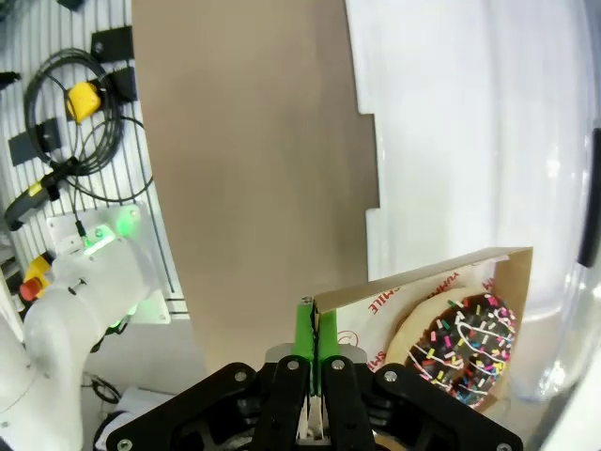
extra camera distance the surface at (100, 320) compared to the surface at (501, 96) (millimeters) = 123
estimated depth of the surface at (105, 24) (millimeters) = 429
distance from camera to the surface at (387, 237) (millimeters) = 379
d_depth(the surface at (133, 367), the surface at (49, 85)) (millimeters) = 1300
